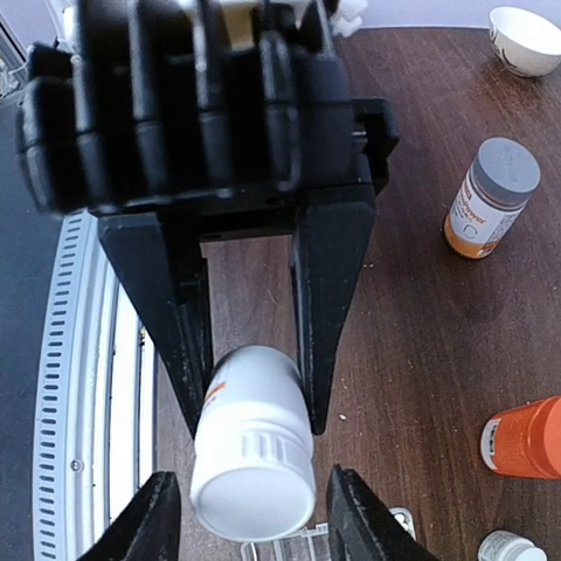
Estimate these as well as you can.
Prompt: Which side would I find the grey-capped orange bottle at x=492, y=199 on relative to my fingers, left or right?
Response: right

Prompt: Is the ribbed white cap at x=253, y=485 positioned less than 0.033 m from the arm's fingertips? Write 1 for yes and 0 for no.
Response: 1

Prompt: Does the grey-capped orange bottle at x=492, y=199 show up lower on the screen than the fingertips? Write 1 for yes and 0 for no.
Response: 0

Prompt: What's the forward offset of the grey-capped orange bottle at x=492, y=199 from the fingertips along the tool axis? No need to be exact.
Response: 0.18 m

